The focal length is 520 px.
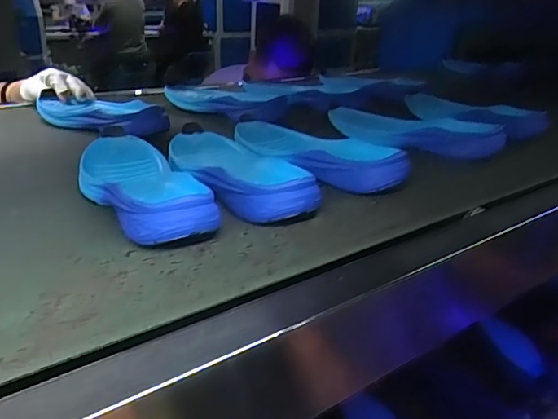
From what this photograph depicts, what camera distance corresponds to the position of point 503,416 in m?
0.90

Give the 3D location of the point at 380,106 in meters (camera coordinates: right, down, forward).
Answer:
(0.198, -0.202, 1.013)

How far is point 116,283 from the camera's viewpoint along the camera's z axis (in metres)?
0.39

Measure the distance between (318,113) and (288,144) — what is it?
266 mm

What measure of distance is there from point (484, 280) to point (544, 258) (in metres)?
0.16

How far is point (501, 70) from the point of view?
142.6 centimetres

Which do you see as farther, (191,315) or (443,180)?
(443,180)

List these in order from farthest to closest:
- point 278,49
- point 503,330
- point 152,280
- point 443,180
point 278,49, point 503,330, point 443,180, point 152,280

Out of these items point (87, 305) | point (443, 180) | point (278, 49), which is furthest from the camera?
point (278, 49)

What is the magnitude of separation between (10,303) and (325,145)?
1.432 feet

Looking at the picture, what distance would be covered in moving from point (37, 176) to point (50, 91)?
1.103 feet

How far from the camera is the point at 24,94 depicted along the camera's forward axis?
93.6cm

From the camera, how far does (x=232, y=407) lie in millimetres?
679

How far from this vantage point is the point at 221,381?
0.68 metres

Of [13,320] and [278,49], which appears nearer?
[13,320]

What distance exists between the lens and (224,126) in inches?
35.31

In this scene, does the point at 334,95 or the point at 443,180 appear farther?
the point at 334,95

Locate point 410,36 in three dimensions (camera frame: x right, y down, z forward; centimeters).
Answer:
(47.1, -61.7, 184.1)

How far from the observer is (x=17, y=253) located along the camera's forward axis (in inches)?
17.03

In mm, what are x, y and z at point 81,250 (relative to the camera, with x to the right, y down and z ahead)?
(-170, 35, 445)

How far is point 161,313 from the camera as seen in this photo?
1.186 ft

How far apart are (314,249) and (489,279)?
2.804 ft
